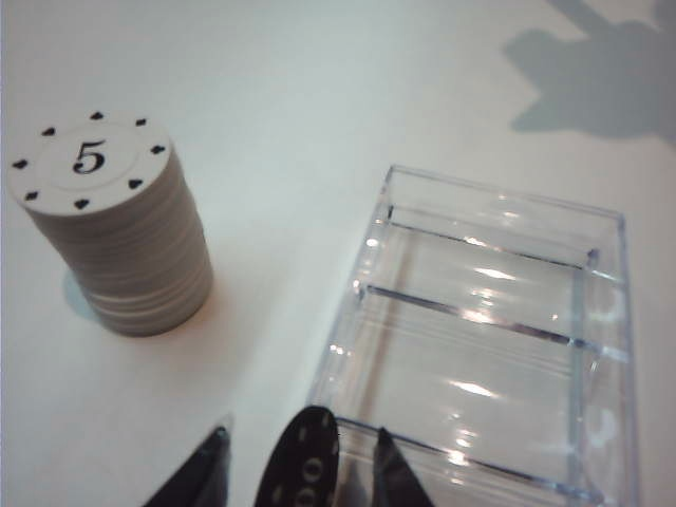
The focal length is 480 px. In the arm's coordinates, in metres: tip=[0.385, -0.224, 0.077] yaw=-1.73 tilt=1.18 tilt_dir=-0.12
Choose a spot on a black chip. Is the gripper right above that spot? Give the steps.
Black chip: at (303, 469)
Spot straight below the gripper: (303, 453)
Error right in the picture ≈ 0.000 m
Error up in the picture ≈ -0.003 m
Picture right, in the arm's axes = (cos(yaw), sin(yaw)) = (cos(-1.73), sin(-1.73)) = (-0.159, -0.987)
Picture up, in the arm's axes = (-sin(yaw), cos(yaw)) = (0.987, -0.159)
Move = error right · picture right + error up · picture up = 0.000 · (-0.159, -0.987) + (-0.003) · (0.987, -0.159) = (-0.003, 0.000) m
Target = tip + move = (0.385, -0.224) + (-0.003, 0.000) = (0.382, -0.224) m
Length of the move = √((-0.003)² + 0.000²) = 0.003 m
Lined up (within 0.02 m)? 0.003 < 0.02, so yes
